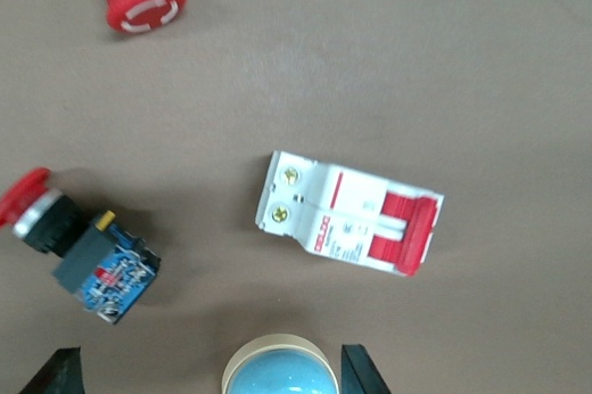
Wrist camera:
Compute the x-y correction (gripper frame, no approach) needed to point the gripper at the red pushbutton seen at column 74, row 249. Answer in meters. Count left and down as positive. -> (+0.065, -0.029)
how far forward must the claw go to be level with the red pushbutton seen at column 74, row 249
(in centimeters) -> 4.4
